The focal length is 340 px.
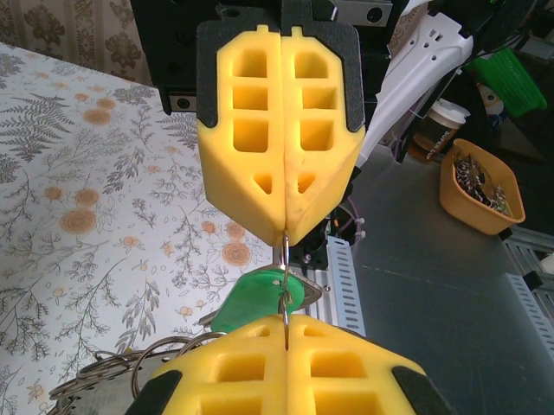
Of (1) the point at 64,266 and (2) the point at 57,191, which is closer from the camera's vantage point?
(1) the point at 64,266

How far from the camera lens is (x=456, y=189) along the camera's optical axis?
2.176 feet

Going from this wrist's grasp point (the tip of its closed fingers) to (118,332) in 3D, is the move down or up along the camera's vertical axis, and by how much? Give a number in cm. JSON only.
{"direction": "down", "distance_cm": 9.6}

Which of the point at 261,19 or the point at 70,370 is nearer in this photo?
the point at 261,19

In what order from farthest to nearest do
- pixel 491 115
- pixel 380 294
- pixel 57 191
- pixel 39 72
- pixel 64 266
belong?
pixel 491 115 → pixel 39 72 → pixel 380 294 → pixel 57 191 → pixel 64 266

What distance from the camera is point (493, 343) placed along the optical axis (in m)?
0.515

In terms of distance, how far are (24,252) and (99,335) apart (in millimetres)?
132

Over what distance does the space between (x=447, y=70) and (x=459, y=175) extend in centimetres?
36.3

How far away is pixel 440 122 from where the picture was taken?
74.4cm

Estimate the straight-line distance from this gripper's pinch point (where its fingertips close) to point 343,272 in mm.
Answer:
428

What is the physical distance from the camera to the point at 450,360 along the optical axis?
468mm

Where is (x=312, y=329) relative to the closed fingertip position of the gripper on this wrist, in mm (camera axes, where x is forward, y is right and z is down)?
(-13, 6, -5)

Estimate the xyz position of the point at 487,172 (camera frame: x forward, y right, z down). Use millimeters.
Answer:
(807, 502, -86)

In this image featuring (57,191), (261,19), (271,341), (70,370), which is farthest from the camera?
(57,191)

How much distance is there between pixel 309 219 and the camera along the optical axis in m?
0.099

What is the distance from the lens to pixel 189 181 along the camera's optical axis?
1.717 feet

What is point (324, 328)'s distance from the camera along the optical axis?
0.263 ft

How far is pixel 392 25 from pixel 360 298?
1.343ft

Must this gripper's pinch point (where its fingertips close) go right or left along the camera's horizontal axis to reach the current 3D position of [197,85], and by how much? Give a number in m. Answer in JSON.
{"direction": "left", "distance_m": 0.026}

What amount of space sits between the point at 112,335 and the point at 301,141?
0.338m

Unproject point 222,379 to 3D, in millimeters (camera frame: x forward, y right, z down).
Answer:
(72, -12, 37)

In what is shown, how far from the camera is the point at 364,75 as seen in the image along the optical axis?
15.0 centimetres

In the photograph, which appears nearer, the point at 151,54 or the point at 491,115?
the point at 151,54

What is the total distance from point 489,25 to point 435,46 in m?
0.055

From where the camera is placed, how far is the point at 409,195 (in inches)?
27.74

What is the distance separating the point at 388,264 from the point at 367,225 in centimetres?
8.0

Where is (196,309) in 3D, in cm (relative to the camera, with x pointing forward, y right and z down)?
(39.4, -9.8, 12.0)
